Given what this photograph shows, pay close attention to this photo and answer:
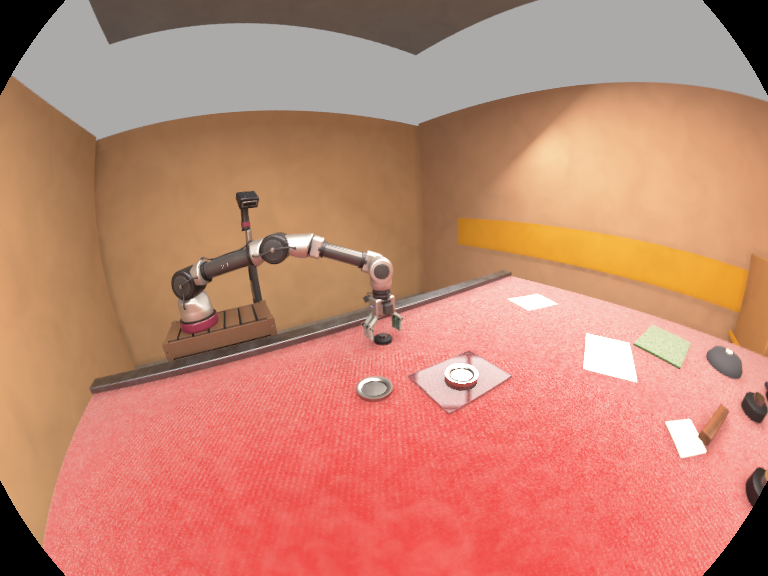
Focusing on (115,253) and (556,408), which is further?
(115,253)

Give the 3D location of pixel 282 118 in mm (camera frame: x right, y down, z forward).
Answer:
(-1079, -1802, 2195)

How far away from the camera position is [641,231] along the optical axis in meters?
1.26

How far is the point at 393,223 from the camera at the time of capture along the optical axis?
3.29 metres

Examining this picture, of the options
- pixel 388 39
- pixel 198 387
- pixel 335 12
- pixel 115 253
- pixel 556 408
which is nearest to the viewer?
pixel 556 408

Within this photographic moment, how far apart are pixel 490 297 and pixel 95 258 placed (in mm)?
3261

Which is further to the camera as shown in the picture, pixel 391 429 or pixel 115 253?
pixel 115 253

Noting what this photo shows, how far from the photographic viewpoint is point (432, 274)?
3525 millimetres

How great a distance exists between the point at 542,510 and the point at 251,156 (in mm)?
3028

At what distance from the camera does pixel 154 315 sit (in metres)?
1.91

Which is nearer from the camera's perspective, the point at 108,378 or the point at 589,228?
the point at 108,378

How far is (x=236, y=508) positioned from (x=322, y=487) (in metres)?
0.19

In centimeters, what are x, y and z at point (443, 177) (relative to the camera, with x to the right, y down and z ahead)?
(73.7, -136.8, 295.0)

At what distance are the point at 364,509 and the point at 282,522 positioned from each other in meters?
0.16

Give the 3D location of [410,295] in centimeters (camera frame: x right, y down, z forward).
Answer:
(38.3, 10.8, 372.8)

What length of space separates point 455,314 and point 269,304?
2.16 metres

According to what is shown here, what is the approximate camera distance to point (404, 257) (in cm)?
352.2

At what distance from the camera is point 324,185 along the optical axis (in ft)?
8.76

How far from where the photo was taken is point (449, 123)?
2.62m

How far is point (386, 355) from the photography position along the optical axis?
0.88m

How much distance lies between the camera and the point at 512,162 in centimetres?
213.4

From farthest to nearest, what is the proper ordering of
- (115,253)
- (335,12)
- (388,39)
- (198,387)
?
(388,39) → (335,12) → (115,253) → (198,387)

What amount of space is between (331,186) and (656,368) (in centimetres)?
306.1
